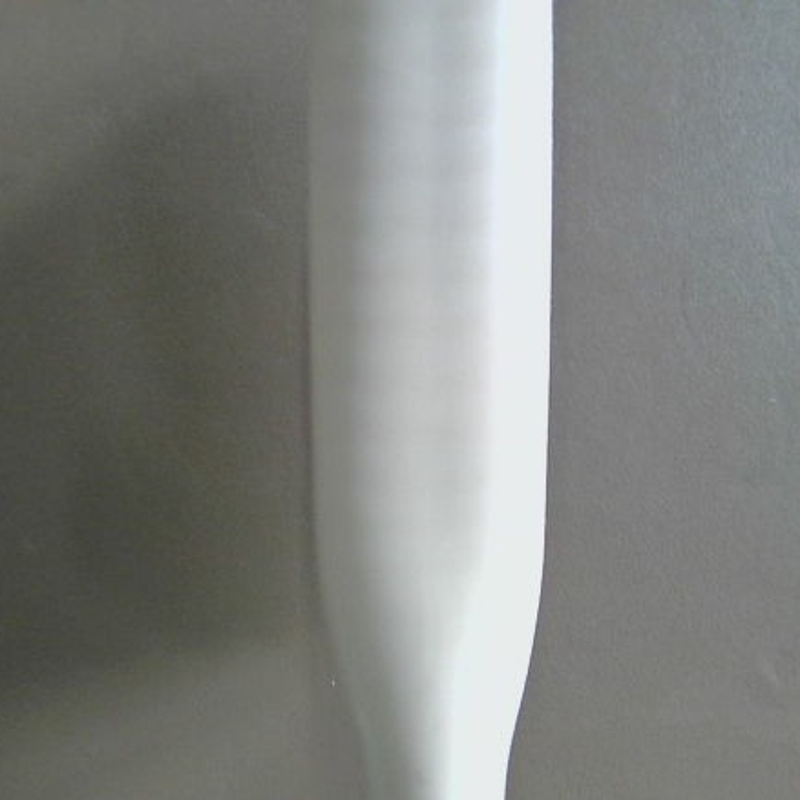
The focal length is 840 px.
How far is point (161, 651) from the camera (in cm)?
21.7
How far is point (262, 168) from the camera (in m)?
0.208
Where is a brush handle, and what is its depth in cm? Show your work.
Pixel: (431, 90)
Edge pixels: (315, 438), (545, 438)
Apparent size = 545 - 315 = 230 px
Actual size ≈ 3.0 cm
Distance from the camera = focal length * actual size / apparent size = 840 * 3.0 / 230 = 11.0 cm
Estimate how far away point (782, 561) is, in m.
0.215
